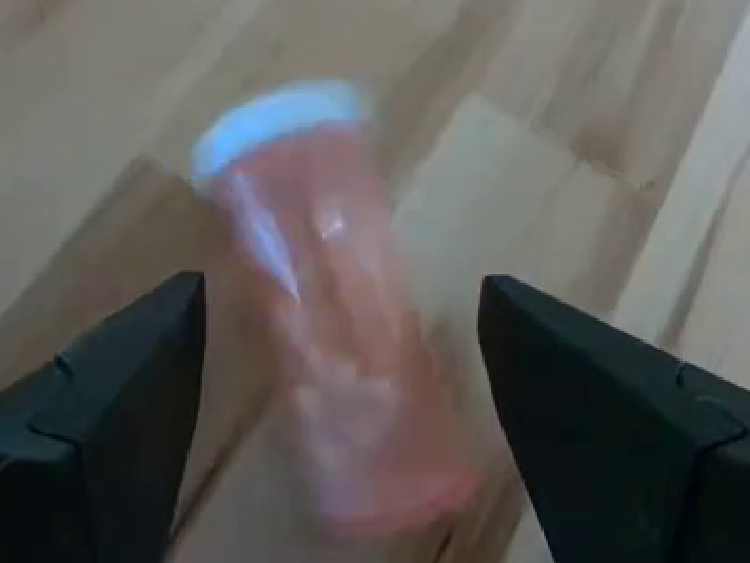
**What distance is the pink-red bottle @ x=331, y=329 from the camera at (inches)? Digits only.**
4.3

